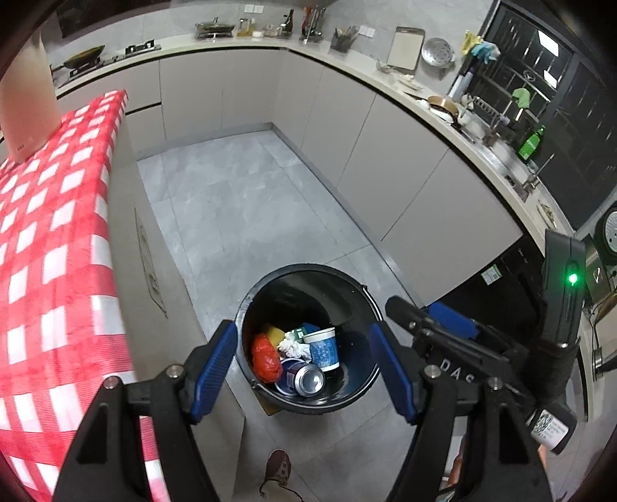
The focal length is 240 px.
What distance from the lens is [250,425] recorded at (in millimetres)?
779

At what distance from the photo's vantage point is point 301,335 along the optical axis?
523 millimetres

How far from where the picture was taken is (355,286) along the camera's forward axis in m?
0.403

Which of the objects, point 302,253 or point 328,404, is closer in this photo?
point 328,404

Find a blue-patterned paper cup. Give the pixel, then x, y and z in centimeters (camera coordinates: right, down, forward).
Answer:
(324, 347), at (4.9, 17.3, 46.2)

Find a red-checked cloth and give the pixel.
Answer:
(46, 239)

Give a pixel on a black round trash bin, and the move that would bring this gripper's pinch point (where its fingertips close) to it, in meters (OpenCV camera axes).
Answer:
(358, 301), offset (0.105, 0.033, 0.281)

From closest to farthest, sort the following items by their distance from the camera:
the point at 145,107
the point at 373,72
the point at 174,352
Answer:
the point at 174,352
the point at 373,72
the point at 145,107

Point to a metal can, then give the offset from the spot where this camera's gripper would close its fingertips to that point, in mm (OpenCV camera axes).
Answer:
(306, 380), offset (12, 180, 264)

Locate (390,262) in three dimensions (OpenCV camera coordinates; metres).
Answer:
(0.517, -0.004, 1.293)

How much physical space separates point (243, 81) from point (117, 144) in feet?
5.018

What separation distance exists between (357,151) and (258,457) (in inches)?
60.37

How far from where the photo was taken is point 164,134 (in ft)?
4.342

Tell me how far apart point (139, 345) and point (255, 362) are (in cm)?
28.4

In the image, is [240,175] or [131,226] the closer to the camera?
[131,226]

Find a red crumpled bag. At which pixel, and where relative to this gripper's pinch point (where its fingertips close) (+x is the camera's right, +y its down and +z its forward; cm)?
(266, 357), offset (-6.4, 14.0, 28.1)

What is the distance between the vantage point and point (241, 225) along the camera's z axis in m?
1.256

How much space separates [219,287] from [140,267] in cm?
79.7

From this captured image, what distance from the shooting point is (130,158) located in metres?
0.394

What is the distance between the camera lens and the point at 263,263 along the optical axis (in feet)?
3.836

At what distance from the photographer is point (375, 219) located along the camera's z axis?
1.251m

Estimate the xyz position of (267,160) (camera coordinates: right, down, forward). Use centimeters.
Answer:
(-23.8, -75.3, 159.3)
